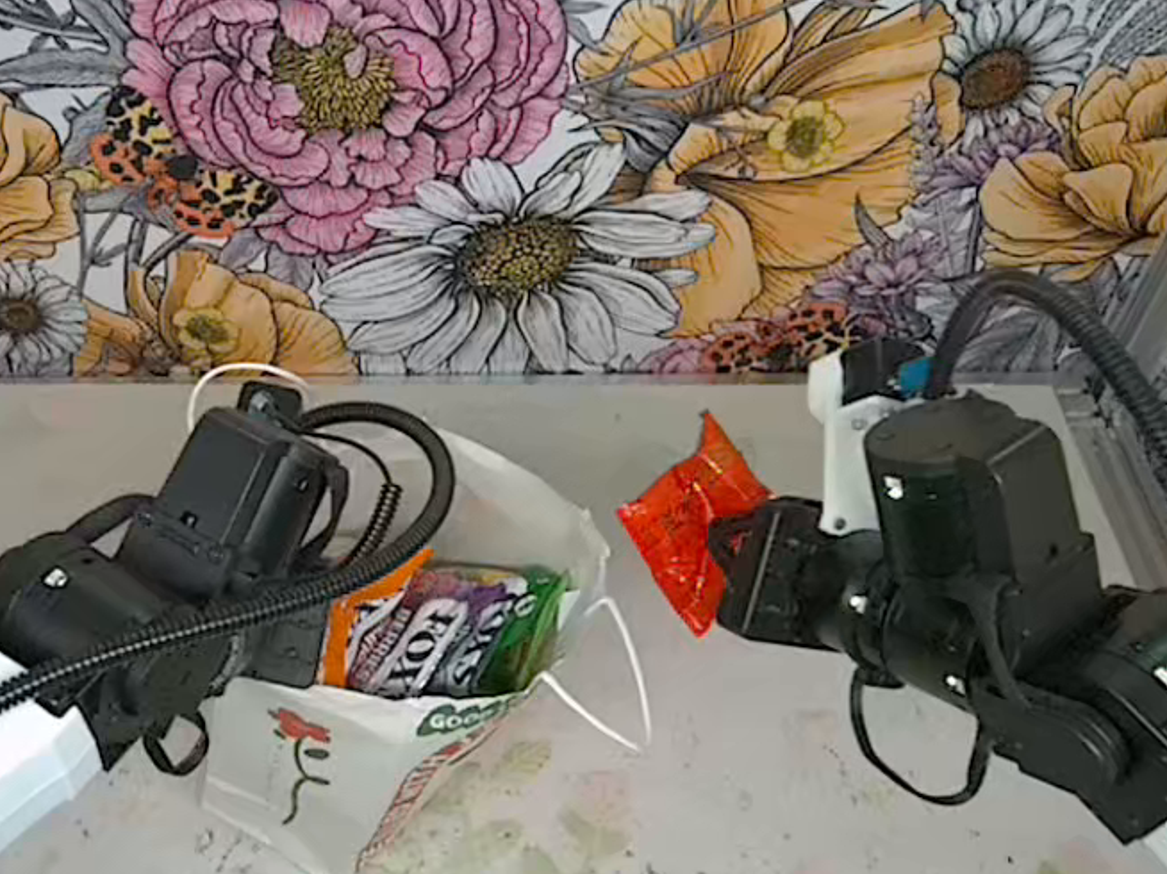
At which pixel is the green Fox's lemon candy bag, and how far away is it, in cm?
(523, 641), 83.4 cm
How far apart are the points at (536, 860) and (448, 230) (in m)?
0.519
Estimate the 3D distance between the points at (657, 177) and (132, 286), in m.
0.457
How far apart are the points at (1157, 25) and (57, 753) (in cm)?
97.0
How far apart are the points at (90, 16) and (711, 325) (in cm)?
59.3
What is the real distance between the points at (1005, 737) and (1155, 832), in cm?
5.8
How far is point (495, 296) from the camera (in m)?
1.195
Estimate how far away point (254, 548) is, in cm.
57.4
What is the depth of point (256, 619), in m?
0.607
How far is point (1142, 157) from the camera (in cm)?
110.4
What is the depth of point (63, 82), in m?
1.030
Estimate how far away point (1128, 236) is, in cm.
116.4
